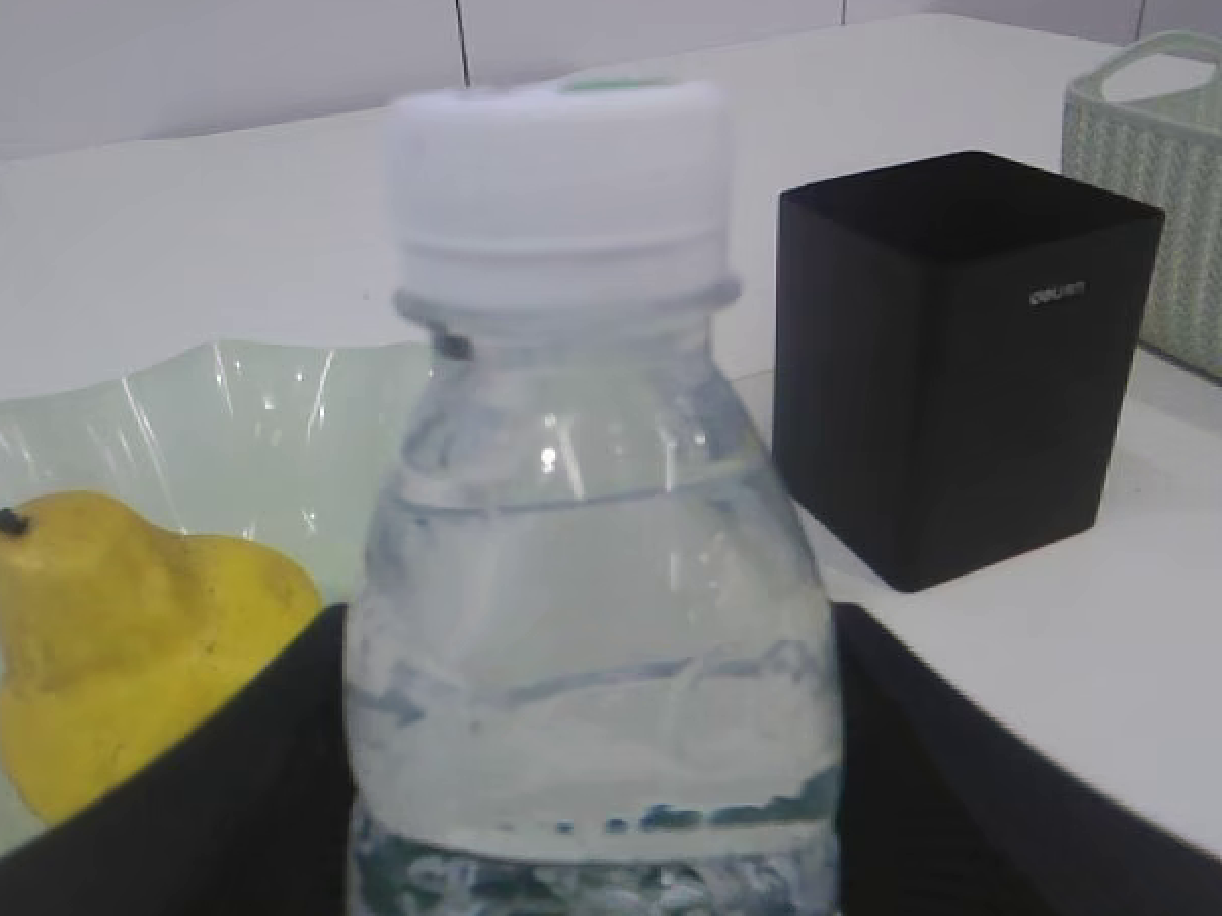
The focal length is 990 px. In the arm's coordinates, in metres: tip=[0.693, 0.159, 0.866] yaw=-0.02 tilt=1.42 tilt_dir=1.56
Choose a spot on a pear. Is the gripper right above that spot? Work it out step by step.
Pear: pixel (108, 639)
Where the gripper would land: below the picture
Gap right in the picture ≈ -0.098 m
Gap up in the picture ≈ 0.062 m
Picture right, in the arm's axes = (cos(yaw), sin(yaw)) = (cos(-0.02), sin(-0.02)) = (1.000, -0.020)
Picture up, in the arm's axes = (-sin(yaw), cos(yaw)) = (0.020, 1.000)
Move = gap right × picture right + gap up × picture up = -0.098 × (1.000, -0.020) + 0.062 × (0.020, 1.000) = (-0.097, 0.064) m
Goal = tip + move = (0.693, 0.159) + (-0.097, 0.064) = (0.596, 0.223) m
Distance to move = √((-0.097)² + 0.064²) = 0.116 m
Lined up (within 0.02 m)? 0.116 ≥ 0.02, so no
